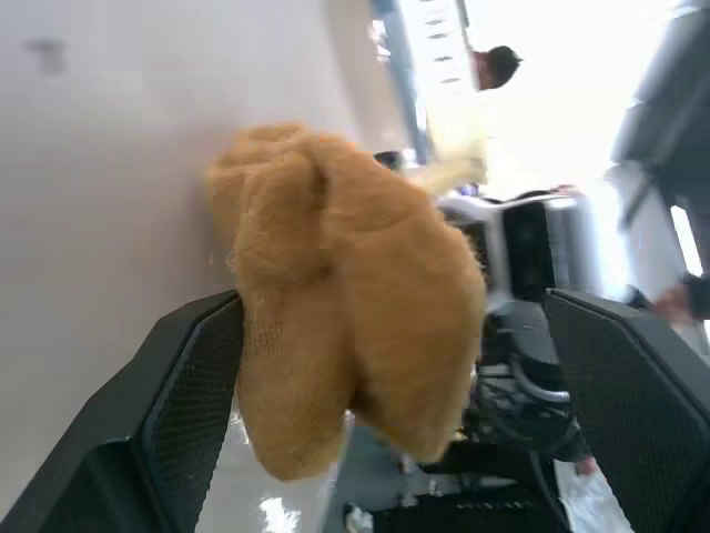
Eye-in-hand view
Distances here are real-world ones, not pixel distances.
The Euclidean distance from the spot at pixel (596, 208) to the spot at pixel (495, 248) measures 0.04 metres.
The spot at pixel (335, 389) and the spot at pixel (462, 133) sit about 0.34 metres from each other.
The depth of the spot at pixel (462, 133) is 0.38 metres.
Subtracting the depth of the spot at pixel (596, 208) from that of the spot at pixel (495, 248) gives 0.03 metres.
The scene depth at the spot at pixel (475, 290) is 0.09 metres.
